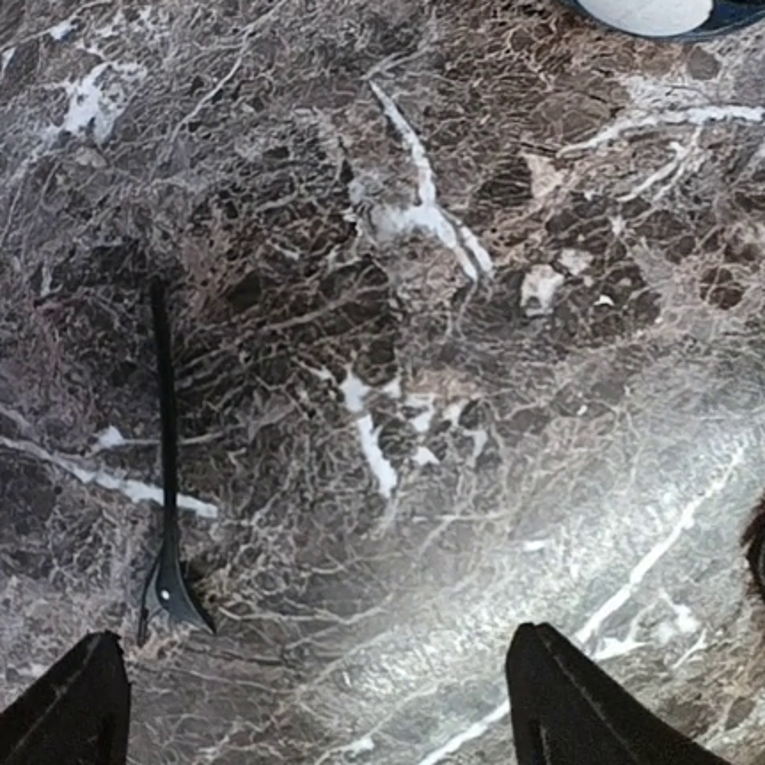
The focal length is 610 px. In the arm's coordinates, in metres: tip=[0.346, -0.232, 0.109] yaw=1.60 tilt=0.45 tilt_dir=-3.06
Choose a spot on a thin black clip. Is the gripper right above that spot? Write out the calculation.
Thin black clip: pixel (165, 465)
Spot straight below the gripper: (326, 523)
Gap right in the image ≈ -0.050 m
Gap up in the image ≈ 0.018 m
Image right, in the arm's axes = (cos(yaw), sin(yaw)) = (cos(1.60), sin(1.60)) = (-0.029, 1.000)
Image up, in the arm's axes = (-sin(yaw), cos(yaw)) = (-1.000, -0.029)
Move = gap right · image right + gap up · image up = -0.050 · (-0.029, 1.000) + 0.018 · (-1.000, -0.029) = (-0.017, -0.051) m
New position = tip + move = (0.346, -0.232) + (-0.017, -0.051) = (0.329, -0.283) m
Distance to move = √((-0.017)² + (-0.051)²) = 0.054 m
Lined up (within 0.02 m)? 0.054 ≥ 0.02, so no
